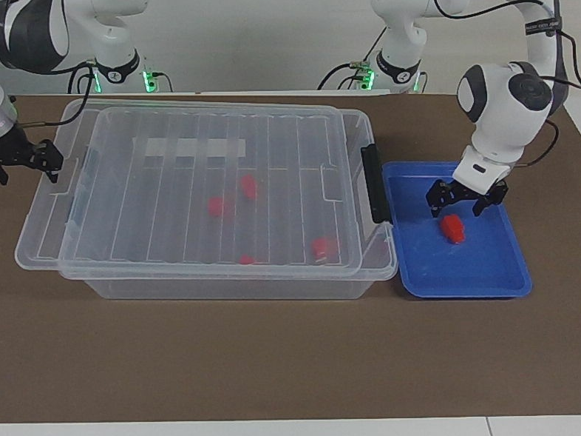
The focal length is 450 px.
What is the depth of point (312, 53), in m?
1.919
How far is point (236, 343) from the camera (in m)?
0.860
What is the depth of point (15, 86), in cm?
197.6
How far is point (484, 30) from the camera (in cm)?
185.4
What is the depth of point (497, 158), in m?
0.790
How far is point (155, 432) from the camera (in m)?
0.771
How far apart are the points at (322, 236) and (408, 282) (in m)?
0.246
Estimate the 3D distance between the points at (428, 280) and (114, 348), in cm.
63.7
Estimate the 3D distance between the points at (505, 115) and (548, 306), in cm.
44.0
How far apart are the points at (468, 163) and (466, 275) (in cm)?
27.6
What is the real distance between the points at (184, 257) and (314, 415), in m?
0.357
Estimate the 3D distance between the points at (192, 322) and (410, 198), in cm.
56.1
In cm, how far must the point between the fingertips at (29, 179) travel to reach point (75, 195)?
9.9
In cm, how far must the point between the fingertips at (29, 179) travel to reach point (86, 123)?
16.0
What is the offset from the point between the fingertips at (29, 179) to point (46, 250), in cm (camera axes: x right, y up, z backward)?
7.4, -12.0, 9.1
